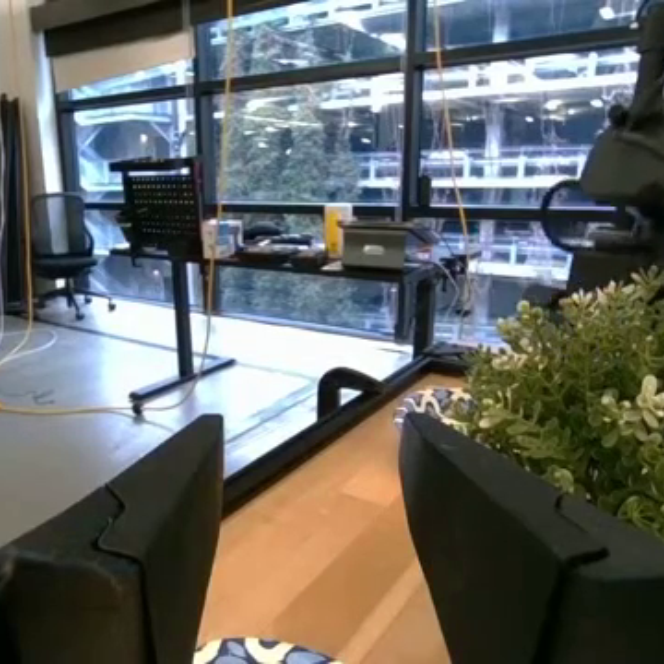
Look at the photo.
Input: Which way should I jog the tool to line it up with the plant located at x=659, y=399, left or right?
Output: With the gripper as reference, the plant located at x=659, y=399 sits to the right.
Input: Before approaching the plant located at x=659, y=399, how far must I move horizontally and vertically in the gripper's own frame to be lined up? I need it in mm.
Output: To center the plant located at x=659, y=399 on the tool axis, the gripper moves 144 mm to the right and 45 mm down.
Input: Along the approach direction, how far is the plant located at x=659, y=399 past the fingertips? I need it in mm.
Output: Along the tool axis, the plant located at x=659, y=399 sits beyond the tool tip by 112 mm.
